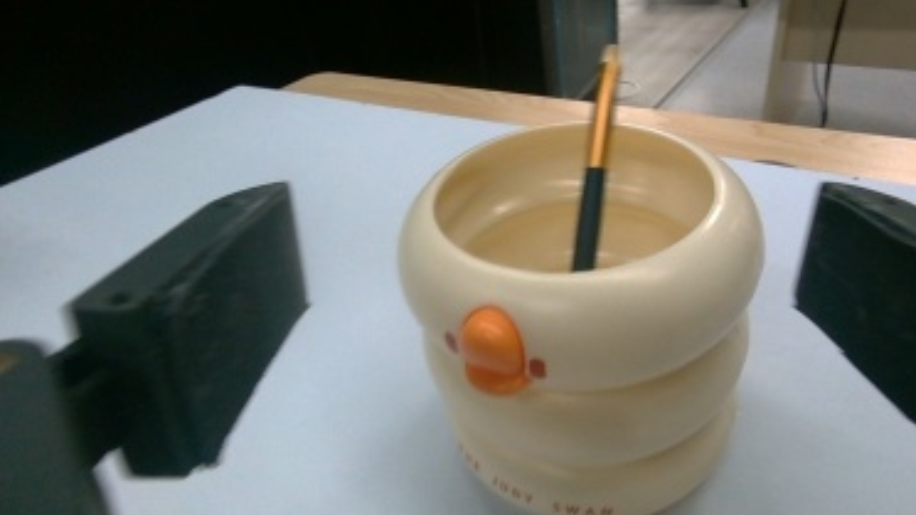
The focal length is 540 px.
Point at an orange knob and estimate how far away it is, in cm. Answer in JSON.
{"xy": [491, 341], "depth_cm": 11.8}
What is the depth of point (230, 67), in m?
1.24
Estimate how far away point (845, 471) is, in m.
0.17
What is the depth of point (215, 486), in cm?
19.7
